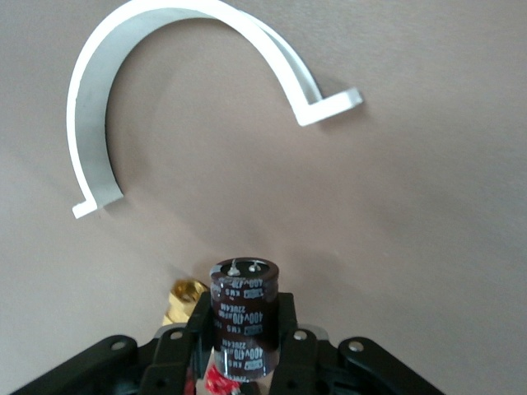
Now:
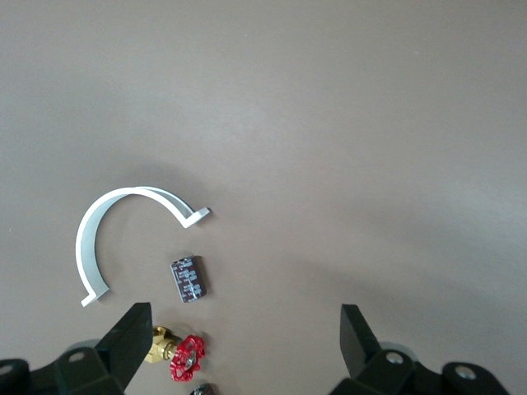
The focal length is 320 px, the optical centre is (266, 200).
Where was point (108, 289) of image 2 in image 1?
[121, 196]
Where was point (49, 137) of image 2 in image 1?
out of view
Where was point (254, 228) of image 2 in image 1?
[455, 168]
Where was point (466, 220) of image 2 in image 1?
out of view
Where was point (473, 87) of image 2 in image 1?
out of view
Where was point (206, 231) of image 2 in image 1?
[332, 146]
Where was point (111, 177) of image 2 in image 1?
out of view
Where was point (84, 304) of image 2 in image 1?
[78, 214]
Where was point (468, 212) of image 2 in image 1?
out of view
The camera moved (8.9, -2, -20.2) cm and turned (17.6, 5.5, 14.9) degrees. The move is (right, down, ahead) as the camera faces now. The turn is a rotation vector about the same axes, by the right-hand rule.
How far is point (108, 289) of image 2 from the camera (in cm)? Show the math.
In image 1: (121, 196)
Lens distortion: small
With the camera's turn undone = (121, 196) rotated by (-17.6, -5.5, -14.9) degrees = (89, 346)
Shift in y = 346 − 289 = 57 px
Pixels from centre = 346 − 200 = 146 px
Depth = (focal length × move down − pixels from centre × move ahead) ÷ shift = (320 × (-2) − 146 × (-20.2)) ÷ 57 = (-640 − (-2949.2)) ÷ 57 = 2309.2 ÷ 57 = 40.5 cm
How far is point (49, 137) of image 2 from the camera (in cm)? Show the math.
In image 1: out of view, so can't triangulate
Depth ≈ 40.4 cm
